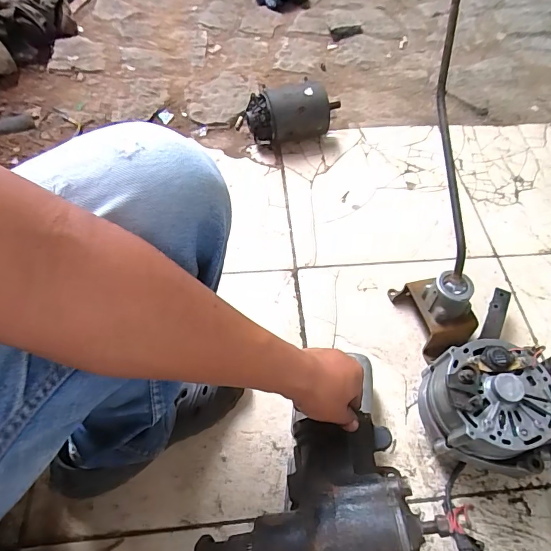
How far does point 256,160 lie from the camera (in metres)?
0.881

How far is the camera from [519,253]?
0.720 meters

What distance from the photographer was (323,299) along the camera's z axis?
0.691m

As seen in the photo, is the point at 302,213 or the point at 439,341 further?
the point at 302,213

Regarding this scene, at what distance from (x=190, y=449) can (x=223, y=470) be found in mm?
57

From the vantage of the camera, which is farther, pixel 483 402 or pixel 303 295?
pixel 303 295

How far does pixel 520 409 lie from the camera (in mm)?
439

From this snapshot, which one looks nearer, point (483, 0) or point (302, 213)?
point (302, 213)

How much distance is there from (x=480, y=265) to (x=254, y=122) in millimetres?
535

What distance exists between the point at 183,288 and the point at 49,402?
129 mm

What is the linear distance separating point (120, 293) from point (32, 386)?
0.108 metres

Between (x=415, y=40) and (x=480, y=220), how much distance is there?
54.7 centimetres

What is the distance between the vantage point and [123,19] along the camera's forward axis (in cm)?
106.3

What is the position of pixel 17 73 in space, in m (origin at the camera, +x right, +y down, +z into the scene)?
(-0.574, -0.450, 0.911)

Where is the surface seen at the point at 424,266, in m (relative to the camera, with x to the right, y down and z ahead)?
(0.279, -0.016, 0.717)

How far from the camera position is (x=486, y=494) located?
522 millimetres

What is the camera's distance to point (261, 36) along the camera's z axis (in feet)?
3.503

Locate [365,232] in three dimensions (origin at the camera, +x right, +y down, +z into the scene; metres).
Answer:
(0.178, -0.085, 0.765)

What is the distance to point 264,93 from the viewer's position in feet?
2.685

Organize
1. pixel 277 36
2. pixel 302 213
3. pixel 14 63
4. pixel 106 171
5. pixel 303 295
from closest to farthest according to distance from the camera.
pixel 106 171, pixel 303 295, pixel 302 213, pixel 14 63, pixel 277 36

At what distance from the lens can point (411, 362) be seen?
24.69 inches

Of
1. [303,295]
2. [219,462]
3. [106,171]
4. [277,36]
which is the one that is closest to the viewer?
[106,171]

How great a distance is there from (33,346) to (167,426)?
0.301 meters
